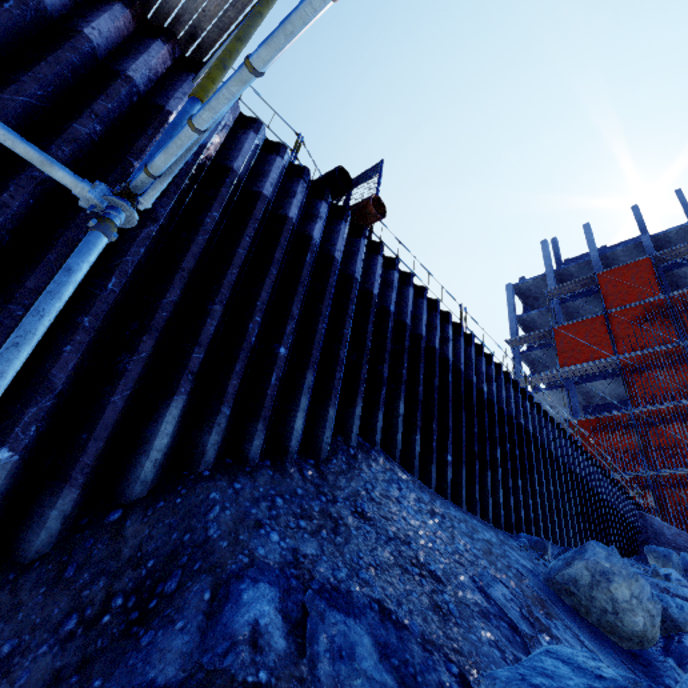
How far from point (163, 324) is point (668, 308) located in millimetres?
34465

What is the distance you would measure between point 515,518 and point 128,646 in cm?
833

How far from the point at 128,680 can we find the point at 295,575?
1.18m

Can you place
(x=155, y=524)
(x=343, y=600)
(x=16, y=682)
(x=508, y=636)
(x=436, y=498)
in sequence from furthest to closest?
1. (x=436, y=498)
2. (x=508, y=636)
3. (x=155, y=524)
4. (x=343, y=600)
5. (x=16, y=682)

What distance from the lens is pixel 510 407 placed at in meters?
10.6

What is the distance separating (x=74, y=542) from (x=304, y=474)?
86.4 inches

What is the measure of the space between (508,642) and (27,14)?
7335 mm

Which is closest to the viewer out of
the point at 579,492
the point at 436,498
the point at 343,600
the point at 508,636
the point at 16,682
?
the point at 16,682

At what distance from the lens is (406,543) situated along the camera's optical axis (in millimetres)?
4507

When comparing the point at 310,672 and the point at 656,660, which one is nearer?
the point at 310,672

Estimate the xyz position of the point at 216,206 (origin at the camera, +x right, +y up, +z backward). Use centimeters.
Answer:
(-155, 171, -518)

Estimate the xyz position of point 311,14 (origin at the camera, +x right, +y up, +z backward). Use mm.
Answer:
(-94, 964, -1175)

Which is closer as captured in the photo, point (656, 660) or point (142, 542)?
point (142, 542)

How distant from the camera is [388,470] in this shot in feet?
19.4

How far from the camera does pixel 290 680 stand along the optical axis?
2.58 meters

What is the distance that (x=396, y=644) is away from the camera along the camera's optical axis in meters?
3.17

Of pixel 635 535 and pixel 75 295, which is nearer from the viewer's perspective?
pixel 75 295

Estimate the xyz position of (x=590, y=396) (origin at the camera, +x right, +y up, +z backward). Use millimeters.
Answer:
(19863, -4140, -33978)

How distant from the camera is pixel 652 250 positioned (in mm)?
33282

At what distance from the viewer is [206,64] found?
5169 millimetres

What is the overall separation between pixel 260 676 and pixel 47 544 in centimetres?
185

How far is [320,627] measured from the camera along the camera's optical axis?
3033 millimetres

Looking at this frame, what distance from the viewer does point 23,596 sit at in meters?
2.98
